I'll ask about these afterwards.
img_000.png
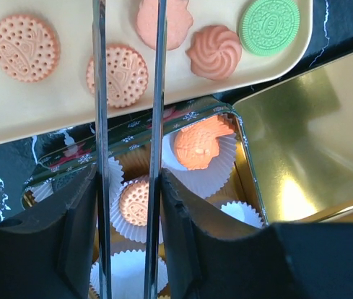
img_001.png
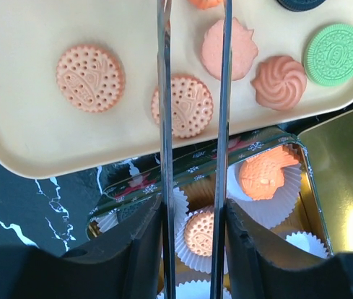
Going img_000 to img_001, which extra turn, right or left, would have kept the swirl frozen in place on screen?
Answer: Right.
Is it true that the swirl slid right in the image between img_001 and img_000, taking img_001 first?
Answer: No.
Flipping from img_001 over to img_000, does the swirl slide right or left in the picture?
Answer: Left.
